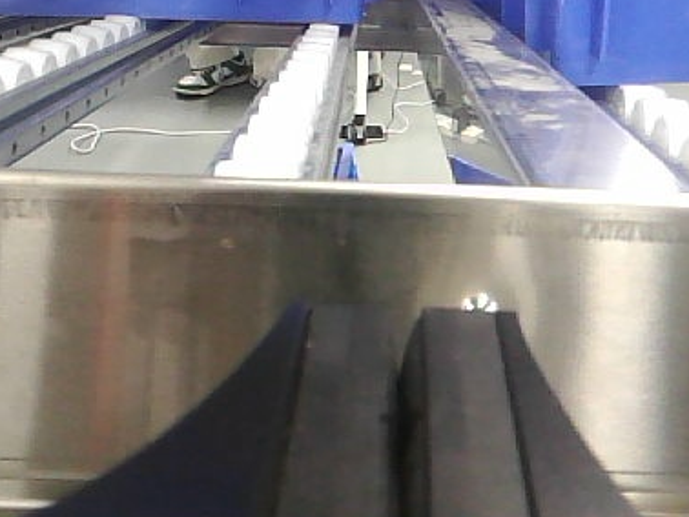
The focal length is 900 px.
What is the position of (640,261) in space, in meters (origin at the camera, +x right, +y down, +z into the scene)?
(0.064, 0.001, 0.194)

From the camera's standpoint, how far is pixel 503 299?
198 millimetres

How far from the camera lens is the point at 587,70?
1.425ft

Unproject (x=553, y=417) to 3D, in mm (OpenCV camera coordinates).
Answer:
(21, 16, 93)

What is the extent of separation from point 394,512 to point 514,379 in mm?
24

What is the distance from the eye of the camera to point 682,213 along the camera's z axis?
19.1 centimetres

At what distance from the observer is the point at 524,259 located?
0.195 m

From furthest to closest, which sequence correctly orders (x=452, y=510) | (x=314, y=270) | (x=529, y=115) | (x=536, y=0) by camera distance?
(x=536, y=0)
(x=529, y=115)
(x=314, y=270)
(x=452, y=510)

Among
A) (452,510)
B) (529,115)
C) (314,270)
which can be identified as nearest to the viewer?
(452,510)

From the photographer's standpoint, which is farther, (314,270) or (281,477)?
(314,270)

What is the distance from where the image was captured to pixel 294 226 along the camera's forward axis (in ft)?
0.627

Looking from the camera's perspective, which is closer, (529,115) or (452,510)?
(452,510)

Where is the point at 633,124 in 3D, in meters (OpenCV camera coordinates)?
(0.127, -0.059, 0.389)

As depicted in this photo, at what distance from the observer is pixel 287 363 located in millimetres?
99

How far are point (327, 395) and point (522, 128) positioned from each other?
0.749ft

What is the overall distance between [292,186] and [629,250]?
7.4 centimetres

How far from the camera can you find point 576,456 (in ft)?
0.286

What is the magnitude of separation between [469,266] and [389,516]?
0.119 m

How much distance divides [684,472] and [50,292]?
0.480ft

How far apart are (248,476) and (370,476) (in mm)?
11

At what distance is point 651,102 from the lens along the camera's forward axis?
15.76 inches

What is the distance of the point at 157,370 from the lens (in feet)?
0.660
